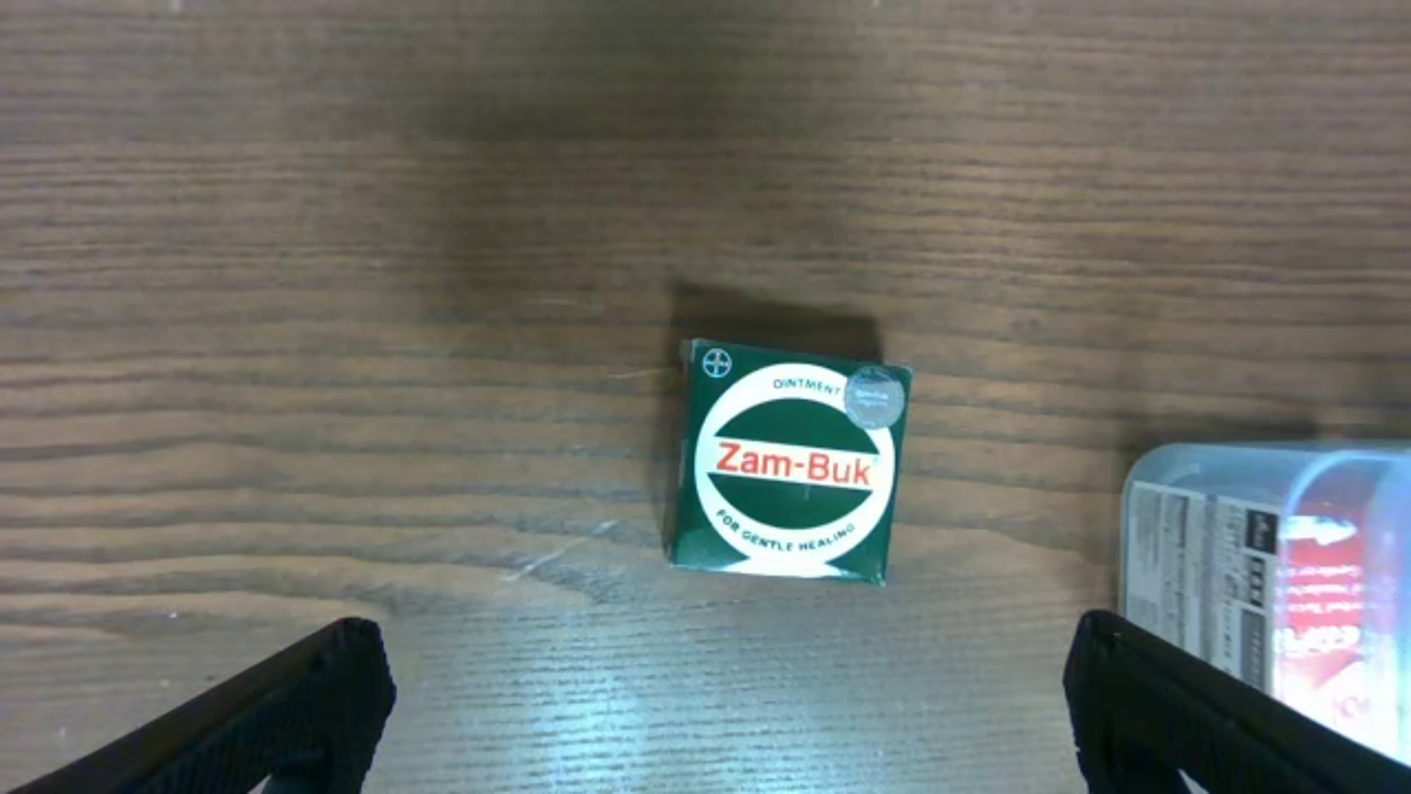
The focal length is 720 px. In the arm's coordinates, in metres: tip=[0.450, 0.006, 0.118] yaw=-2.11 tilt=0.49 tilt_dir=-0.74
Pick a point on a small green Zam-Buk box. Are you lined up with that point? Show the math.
Small green Zam-Buk box: at (788, 462)
Where the gripper would land: (670, 530)
Error right in the picture ≈ 0.032 m
Error up in the picture ≈ 0.019 m
Picture right, in the arm's axes = (cos(yaw), sin(yaw)) = (cos(-2.11), sin(-2.11)) = (-0.513, -0.858)
Picture up, in the arm's axes = (-sin(yaw), cos(yaw)) = (0.858, -0.513)
Move = error right * picture right + error up * picture up = 0.032 * (-0.513, -0.858) + 0.019 * (0.858, -0.513) = (0.000, -0.037) m
New position = tip + move = (0.450, 0.006) + (0.000, -0.037) = (0.450, -0.031) m
Distance to move = sqrt(0.000^2 + (-0.037)^2) = 0.037 m
Lined up (within 0.02 m)? 0.037 >= 0.02, so no
